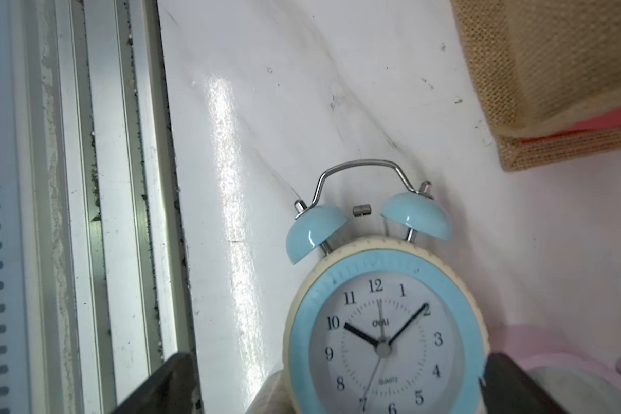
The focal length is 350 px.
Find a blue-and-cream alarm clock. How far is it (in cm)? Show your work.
Position in the image: (384, 335)
Opposite edges: (284, 341), (469, 292)
Size in pixels = √((469 − 284)² + (341 − 292)²) = 191 px
Physical size ≈ 7.6 cm
Distance from the camera = focal length × physical size / size in pixels = 350 × 7.6 / 191 = 13.9 cm
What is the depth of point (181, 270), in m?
0.20
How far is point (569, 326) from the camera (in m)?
0.18
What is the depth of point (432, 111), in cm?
19.7
